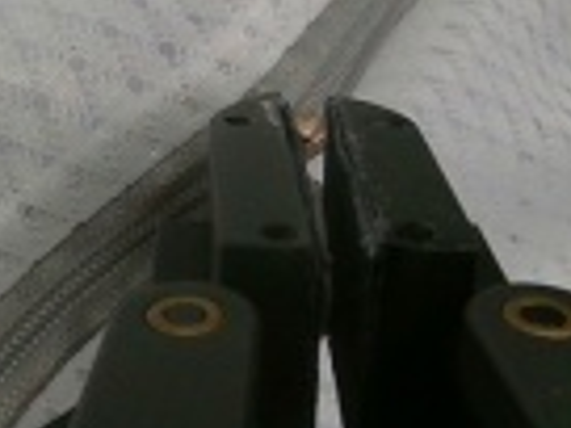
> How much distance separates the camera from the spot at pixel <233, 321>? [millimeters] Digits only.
74
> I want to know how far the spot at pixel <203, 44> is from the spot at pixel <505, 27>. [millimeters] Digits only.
61
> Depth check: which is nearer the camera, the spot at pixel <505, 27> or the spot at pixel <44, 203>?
spot at pixel <44, 203>
